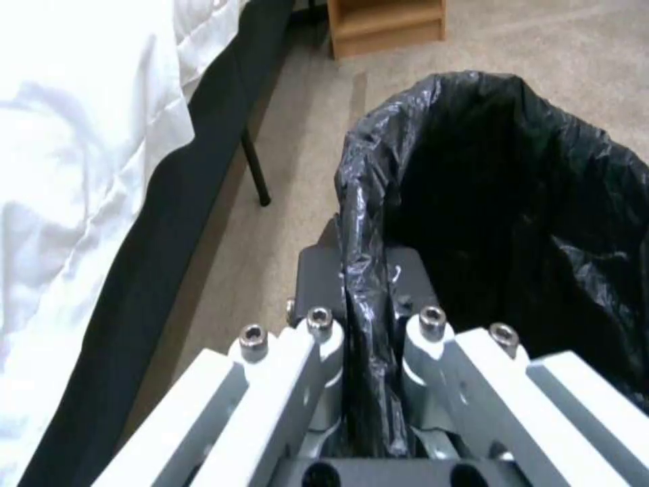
1. The point at x=45, y=394 and the point at x=275, y=75: distance? Measure in millimeters.
1191 mm.
2. The point at x=453, y=371 and the point at x=299, y=44: distance? Measure in millimeters.
1477 mm.
3. The point at x=403, y=130 and the point at x=27, y=170: distance? Measure in millimeters.
241 mm.
4. Compared with the point at x=42, y=69, is the point at x=275, y=75 closer to the camera? Reply YES or NO.
NO.
5. Say the depth of the point at x=27, y=170. Measure in millimeters.
214 mm.
6. Depth check: which is nearer the camera, the point at x=299, y=44 or the point at x=45, y=394?
The point at x=45, y=394.
7. How far away from the viewer does the point at x=453, y=371 sit? Measure in millimeters.
79 mm.
